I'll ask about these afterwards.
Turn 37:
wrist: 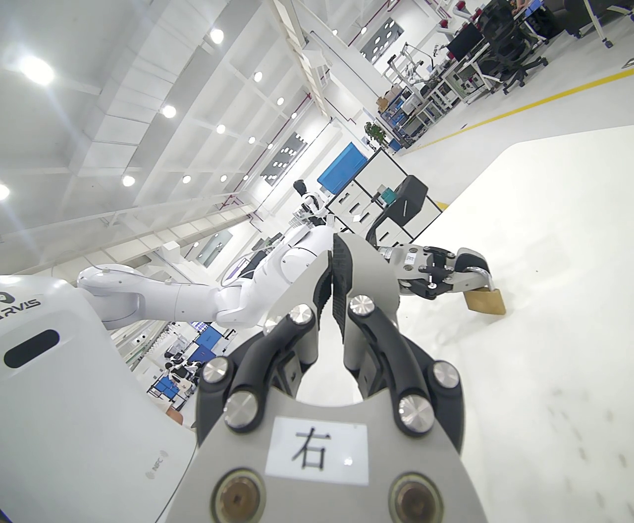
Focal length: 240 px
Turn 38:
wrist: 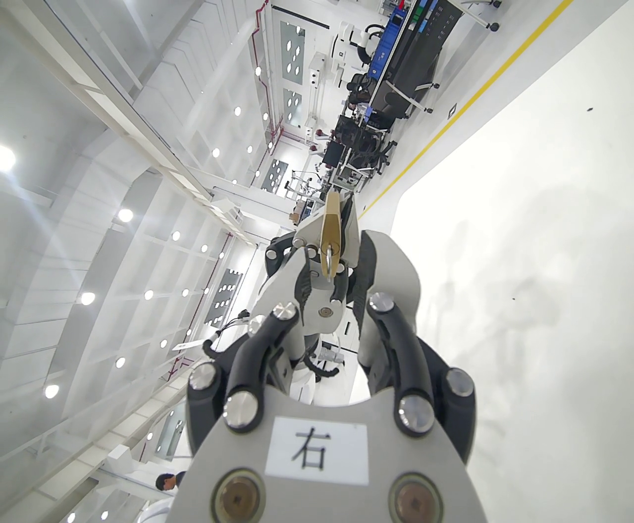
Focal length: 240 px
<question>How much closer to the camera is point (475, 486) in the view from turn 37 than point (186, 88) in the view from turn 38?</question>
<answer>309cm</answer>
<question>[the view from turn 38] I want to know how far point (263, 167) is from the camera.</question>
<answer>592cm</answer>
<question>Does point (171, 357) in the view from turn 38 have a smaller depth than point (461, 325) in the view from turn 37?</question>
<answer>no</answer>
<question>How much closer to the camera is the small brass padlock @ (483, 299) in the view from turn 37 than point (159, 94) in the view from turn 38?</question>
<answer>262cm</answer>
